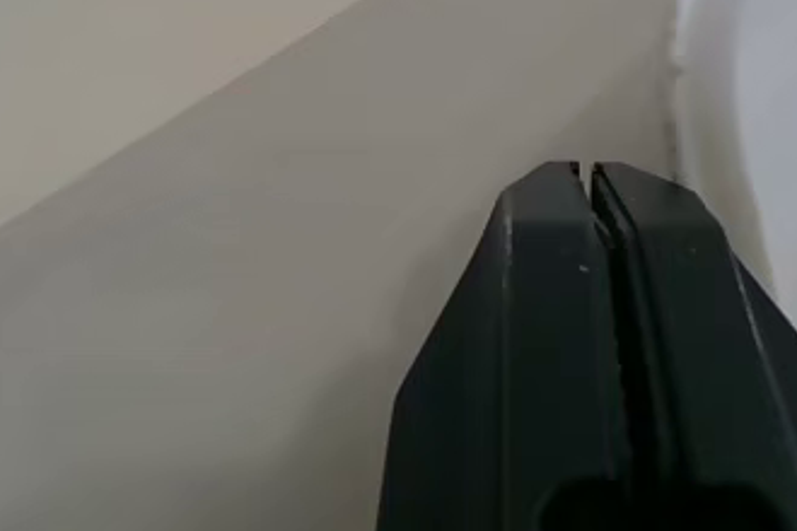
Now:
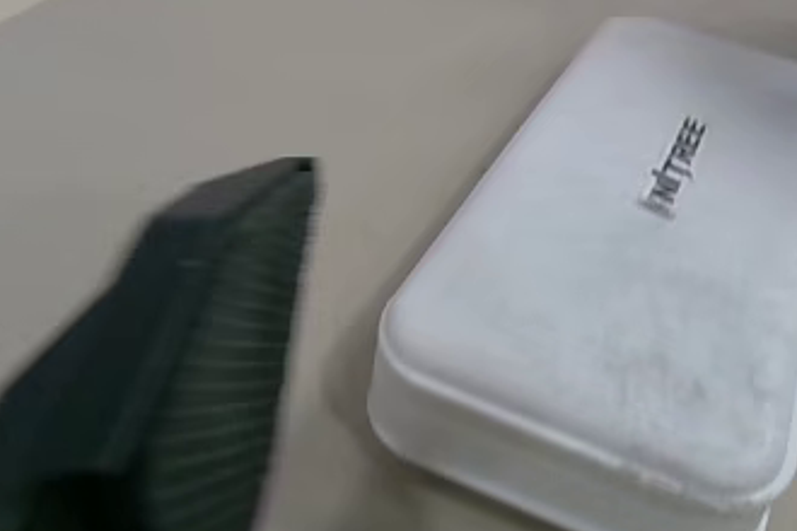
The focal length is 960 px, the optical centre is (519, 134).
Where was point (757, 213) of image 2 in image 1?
out of view
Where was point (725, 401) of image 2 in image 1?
out of view
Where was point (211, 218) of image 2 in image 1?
on the gripper
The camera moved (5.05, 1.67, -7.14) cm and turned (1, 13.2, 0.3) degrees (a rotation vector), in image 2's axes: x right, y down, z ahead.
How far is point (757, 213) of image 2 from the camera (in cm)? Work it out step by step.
Same point in image 1: out of view, so can't triangulate
Estimated depth ~ 24.8 cm
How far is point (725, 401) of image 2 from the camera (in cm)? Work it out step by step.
Same point in image 1: out of view, so can't triangulate
Estimated depth ~ 18.6 cm
